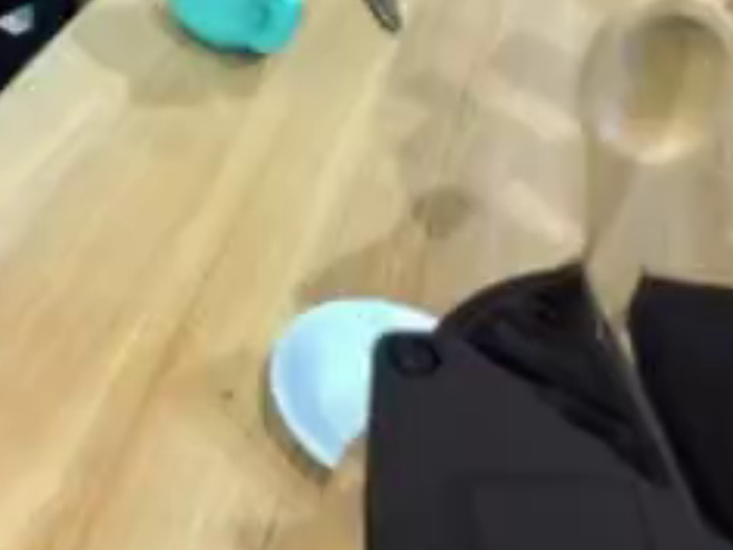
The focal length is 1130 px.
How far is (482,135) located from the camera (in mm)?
504

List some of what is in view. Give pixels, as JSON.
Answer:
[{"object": "spoon", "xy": [660, 94]}]

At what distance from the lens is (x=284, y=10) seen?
0.463 m

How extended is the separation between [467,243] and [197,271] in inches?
4.48

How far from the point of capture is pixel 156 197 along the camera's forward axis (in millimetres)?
401

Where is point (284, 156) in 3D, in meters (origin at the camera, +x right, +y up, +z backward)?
(-0.033, 0.047, -0.444)

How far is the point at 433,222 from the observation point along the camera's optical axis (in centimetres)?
44.2

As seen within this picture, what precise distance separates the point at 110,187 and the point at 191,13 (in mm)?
112

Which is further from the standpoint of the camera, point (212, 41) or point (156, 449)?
point (212, 41)

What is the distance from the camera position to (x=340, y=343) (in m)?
0.361

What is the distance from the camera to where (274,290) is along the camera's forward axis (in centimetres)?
38.3

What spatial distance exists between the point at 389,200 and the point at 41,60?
0.149 metres

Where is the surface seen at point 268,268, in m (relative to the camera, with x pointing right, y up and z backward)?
(-0.034, 0.002, -0.390)

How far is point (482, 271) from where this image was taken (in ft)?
1.400

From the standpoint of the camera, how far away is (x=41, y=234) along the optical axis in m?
0.368

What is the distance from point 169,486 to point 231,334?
6.6cm

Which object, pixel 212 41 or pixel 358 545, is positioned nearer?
pixel 358 545
